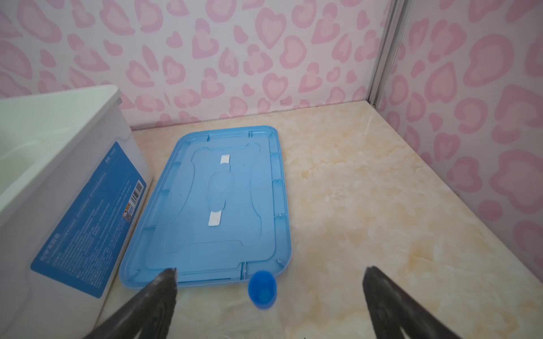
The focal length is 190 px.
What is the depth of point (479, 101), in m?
0.327
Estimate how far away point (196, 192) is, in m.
0.361
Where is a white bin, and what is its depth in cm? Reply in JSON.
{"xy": [70, 151], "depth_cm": 20.8}
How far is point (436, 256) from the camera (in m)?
0.260
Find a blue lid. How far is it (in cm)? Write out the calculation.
Position in the image: (213, 230)
Edge pixels: (142, 213), (286, 200)
Span in pixels = √((286 − 142)² + (213 − 200)²) = 145 px
Real span ≈ 25.1 cm
Distance = focal length × real span ÷ span in pixels = 190 × 25.1 ÷ 145 = 32.9 cm
